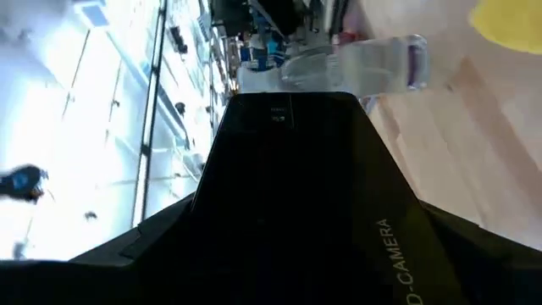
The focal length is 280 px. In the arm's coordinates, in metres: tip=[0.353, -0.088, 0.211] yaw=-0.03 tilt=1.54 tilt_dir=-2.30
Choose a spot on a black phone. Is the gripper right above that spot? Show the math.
Black phone: at (296, 203)
Spot straight below the gripper: right of the picture
Error right in the picture ≈ 0.005 m (measured in the arm's xy plane; from this camera angle, the point appears left of the landing spot)
Error up in the picture ≈ 0.026 m
Picture right, in the arm's axes = (cos(yaw), sin(yaw)) = (cos(-0.03), sin(-0.03)) = (1.000, -0.030)
Picture up, in the arm's axes = (-sin(yaw), cos(yaw)) = (0.030, 1.000)
Move = error right × picture right + error up × picture up = 0.005 × (1.000, -0.030) + 0.026 × (0.030, 1.000) = (0.006, 0.026) m
Target = tip + move = (0.353, -0.088) + (0.006, 0.026) = (0.359, -0.062) m
Distance to move = √(0.006² + 0.026²) = 0.027 m
Lined up (within 0.02 m)? 0.027 ≥ 0.02, so no
